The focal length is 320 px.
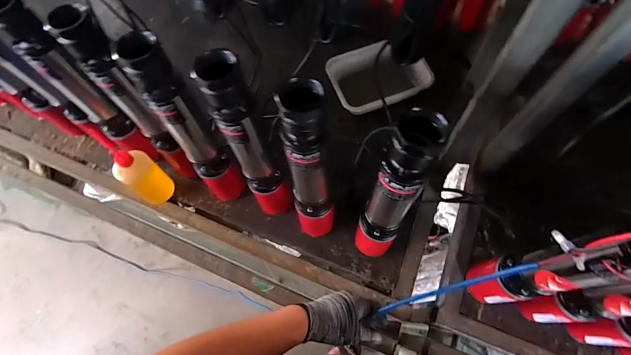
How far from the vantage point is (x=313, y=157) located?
0.421 meters

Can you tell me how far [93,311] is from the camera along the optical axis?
1.434 m

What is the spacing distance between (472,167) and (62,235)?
6.001 feet

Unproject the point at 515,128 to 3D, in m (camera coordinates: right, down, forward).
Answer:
(0.378, -0.094, 0.603)

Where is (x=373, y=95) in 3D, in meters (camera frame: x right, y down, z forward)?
(0.161, -0.228, 0.888)

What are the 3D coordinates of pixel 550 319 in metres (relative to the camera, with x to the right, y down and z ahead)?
(0.425, 0.257, 0.576)

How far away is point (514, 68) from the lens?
446 mm

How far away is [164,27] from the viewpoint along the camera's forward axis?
106.8 cm

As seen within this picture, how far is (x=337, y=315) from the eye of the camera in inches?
19.69

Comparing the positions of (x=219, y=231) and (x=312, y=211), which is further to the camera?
(x=219, y=231)

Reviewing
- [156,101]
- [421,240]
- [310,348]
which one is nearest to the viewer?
[156,101]

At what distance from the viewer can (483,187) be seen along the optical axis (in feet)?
2.363

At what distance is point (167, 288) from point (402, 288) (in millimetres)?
1141

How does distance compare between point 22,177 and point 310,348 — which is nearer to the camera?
point 22,177

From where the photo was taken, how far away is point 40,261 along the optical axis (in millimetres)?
1523

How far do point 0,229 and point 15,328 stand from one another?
1.656 ft

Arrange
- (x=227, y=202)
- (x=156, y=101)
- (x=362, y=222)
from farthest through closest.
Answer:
(x=227, y=202), (x=362, y=222), (x=156, y=101)

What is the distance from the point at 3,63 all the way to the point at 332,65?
0.685 m

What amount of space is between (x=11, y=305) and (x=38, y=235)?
0.321 meters

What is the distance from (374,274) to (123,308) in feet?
4.245

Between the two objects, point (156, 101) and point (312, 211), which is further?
point (312, 211)

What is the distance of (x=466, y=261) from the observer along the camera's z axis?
2.253ft

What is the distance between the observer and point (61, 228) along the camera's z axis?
5.146ft
